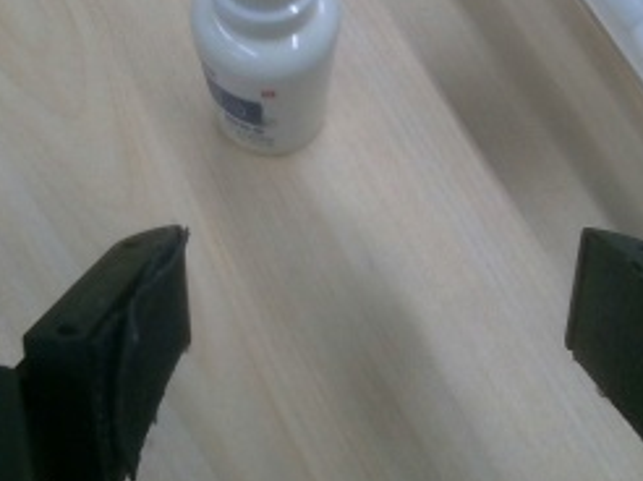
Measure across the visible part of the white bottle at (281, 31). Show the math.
Actual size ≈ 2.7 cm
Opposite edges: (194, 31), (335, 31)
Size in pixels = 335 - 194 = 141 px
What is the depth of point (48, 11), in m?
0.163
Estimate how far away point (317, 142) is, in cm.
16.1
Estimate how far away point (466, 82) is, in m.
0.168
